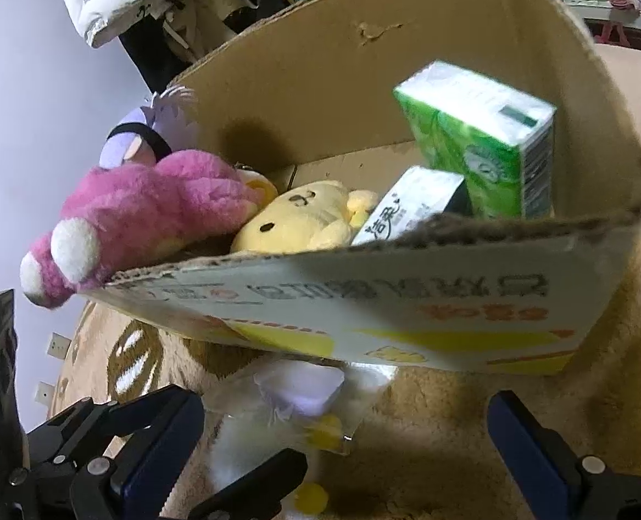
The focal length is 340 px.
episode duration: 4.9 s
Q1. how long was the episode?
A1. 4.9 s

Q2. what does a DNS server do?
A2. Translates domain names into IP addresses

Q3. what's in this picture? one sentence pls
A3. An open cardboard box holding plush toys and a couple of packets sits on a brown fuzzy blanket, with a clear plastic bag in front and black gripper parts at the bottom edge.

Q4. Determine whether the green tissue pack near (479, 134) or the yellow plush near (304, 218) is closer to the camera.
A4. The green tissue pack.

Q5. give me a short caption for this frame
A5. Box of soft toys on a fuzzy blanket

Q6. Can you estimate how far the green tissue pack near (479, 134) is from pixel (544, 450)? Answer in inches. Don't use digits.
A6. Three inches.

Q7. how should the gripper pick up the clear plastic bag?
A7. Pinch gently, avoid tearing the thin plastic

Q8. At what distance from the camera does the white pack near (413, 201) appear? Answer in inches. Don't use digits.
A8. Four inches.

